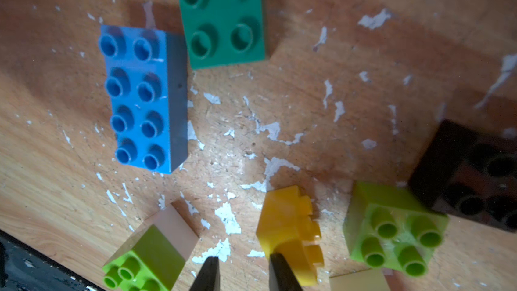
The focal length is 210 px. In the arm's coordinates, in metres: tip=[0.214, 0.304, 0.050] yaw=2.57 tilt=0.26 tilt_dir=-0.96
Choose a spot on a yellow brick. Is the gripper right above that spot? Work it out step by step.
Yellow brick: pixel (290, 225)
Spot straight below the gripper: (259, 214)
Gap right in the picture ≈ 0.018 m
Gap up in the picture ≈ 0.021 m, after correcting for the viewing angle (in raw pixels, the point is below the landing spot)
Picture right, in the arm's axes = (cos(yaw), sin(yaw)) = (cos(2.57), sin(2.57)) = (-0.841, 0.541)
Picture up, in the arm's axes = (-sin(yaw), cos(yaw)) = (-0.541, -0.841)
Move = gap right × picture right + gap up × picture up = 0.018 × (-0.841, 0.541) + 0.021 × (-0.541, -0.841) = (-0.026, -0.008) m
Goal = tip + move = (0.214, 0.304) + (-0.026, -0.008) = (0.188, 0.296) m
Distance to move = √((-0.026)² + (-0.008)²) = 0.027 m
Lined up (within 0.02 m)? 0.027 ≥ 0.02, so no
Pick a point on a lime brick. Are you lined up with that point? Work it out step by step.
Lime brick: pixel (394, 227)
Spot straight below the gripper: (259, 214)
Gap right in the picture ≈ 0.064 m
Gap up in the picture ≈ 0.019 m, after correcting for the viewing angle (in raw pixels, the point is below the landing spot)
Picture right, in the arm's axes = (cos(yaw), sin(yaw)) = (cos(2.57), sin(2.57)) = (-0.841, 0.541)
Picture up, in the arm's axes = (-sin(yaw), cos(yaw)) = (-0.541, -0.841)
Move = gap right × picture right + gap up × picture up = 0.064 × (-0.841, 0.541) + 0.019 × (-0.541, -0.841) = (-0.064, 0.019) m
Goal = tip + move = (0.214, 0.304) + (-0.064, 0.019) = (0.150, 0.323) m
Distance to move = √((-0.064)² + 0.019²) = 0.067 m
Lined up (within 0.02 m)? 0.067 ≥ 0.02, so no
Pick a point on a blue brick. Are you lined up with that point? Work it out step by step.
Blue brick: pixel (144, 98)
Spot straight below the gripper: (259, 214)
Gap right in the picture ≈ -0.053 m
Gap up in the picture ≈ 0.068 m
Picture right, in the arm's axes = (cos(yaw), sin(yaw)) = (cos(2.57), sin(2.57)) = (-0.841, 0.541)
Picture up, in the arm's axes = (-sin(yaw), cos(yaw)) = (-0.541, -0.841)
Move = gap right × picture right + gap up × picture up = -0.053 × (-0.841, 0.541) + 0.068 × (-0.541, -0.841) = (0.008, -0.086) m
Goal = tip + move = (0.214, 0.304) + (0.008, -0.086) = (0.222, 0.218) m
Distance to move = √(0.008² + (-0.086)²) = 0.086 m
Lined up (within 0.02 m)? 0.086 ≥ 0.02, so no
